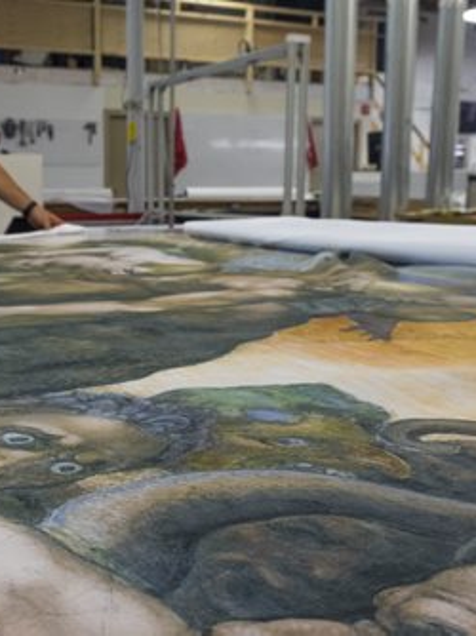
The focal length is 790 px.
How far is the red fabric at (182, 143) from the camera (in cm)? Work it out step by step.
Opposite edges: (178, 109), (178, 174)
Physical size: about 31.3 cm
Apparent size = 174 - 109 = 65 px
Depth = focal length * physical size / apparent size = 790 * 31.3 / 65 = 380.4 cm
